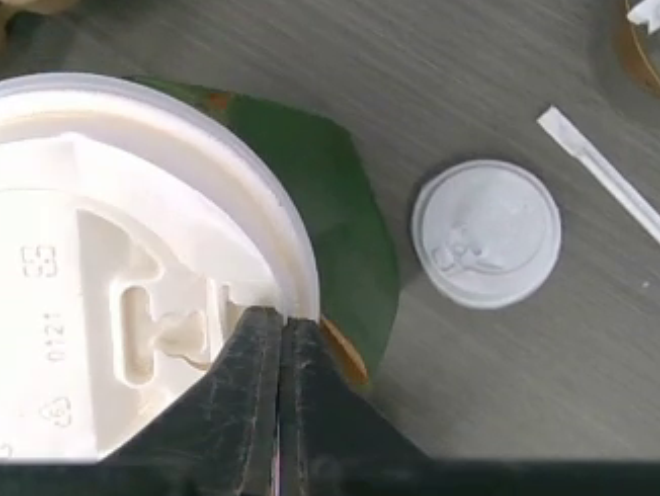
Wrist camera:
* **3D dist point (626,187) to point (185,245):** 42.3 cm.
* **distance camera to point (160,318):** 14.2 cm.
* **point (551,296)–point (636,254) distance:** 5.8 cm.
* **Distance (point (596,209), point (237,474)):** 46.6 cm.
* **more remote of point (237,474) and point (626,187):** Point (626,187).
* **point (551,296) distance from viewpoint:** 50.8 cm.
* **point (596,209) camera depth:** 50.4 cm.
